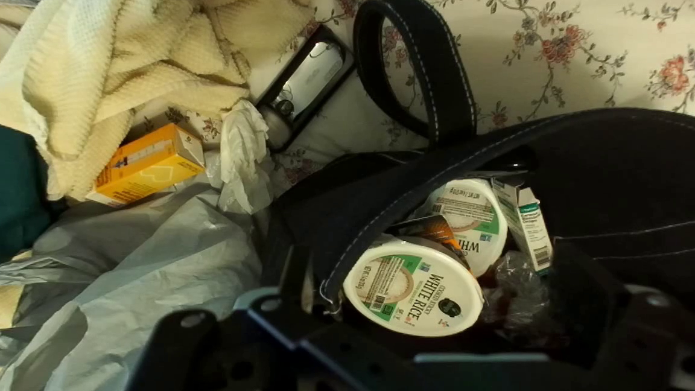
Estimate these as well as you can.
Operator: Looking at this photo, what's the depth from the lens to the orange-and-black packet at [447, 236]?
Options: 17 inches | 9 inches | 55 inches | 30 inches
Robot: 17 inches
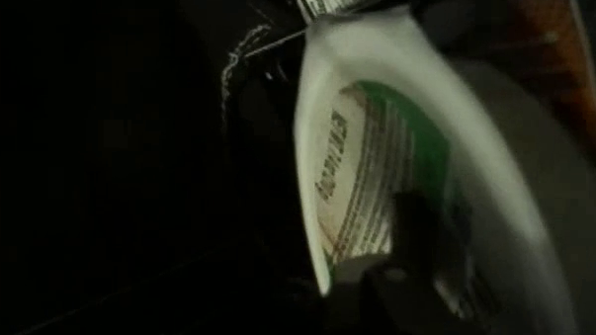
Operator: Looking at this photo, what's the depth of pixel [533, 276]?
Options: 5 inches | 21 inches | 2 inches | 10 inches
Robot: 5 inches
